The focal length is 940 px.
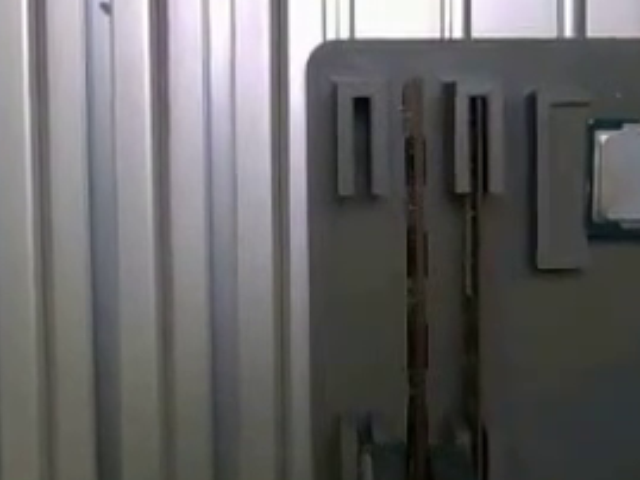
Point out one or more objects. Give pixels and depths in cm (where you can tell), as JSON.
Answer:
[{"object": "ram", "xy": [417, 272]}, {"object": "grey holder", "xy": [586, 414], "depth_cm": 31.4}]

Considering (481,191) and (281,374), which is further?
(281,374)

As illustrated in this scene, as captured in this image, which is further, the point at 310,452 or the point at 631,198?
the point at 310,452

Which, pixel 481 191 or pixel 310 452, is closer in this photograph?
pixel 481 191

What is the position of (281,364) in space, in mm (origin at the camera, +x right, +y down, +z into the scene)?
(-13, 42, 319)

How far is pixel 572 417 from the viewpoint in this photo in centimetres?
31.4

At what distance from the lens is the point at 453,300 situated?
1.010ft

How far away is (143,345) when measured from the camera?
0.32m

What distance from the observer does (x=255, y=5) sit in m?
0.31

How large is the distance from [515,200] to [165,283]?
0.12 m

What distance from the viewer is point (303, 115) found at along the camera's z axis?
308 millimetres

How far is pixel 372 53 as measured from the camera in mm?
300

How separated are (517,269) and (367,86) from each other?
78 mm

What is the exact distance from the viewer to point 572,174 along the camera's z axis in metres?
0.29

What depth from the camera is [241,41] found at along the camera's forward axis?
307 mm

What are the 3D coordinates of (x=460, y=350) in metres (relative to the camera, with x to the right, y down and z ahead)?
(0.046, 0.036, 0.309)

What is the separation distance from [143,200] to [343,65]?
0.08 m

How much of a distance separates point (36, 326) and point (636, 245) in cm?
20.0
